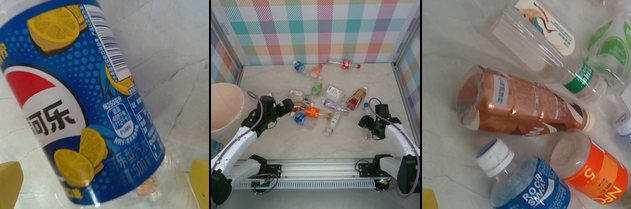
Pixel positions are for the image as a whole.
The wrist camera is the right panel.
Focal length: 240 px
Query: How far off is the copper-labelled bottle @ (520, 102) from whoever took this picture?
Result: About 207 millimeters from the camera.
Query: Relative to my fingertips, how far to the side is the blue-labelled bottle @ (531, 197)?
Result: Roughly 18 millimeters to the left.
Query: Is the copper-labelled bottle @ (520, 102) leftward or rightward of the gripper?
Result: Left!
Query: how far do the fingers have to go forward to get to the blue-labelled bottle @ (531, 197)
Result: 78 millimeters ahead.
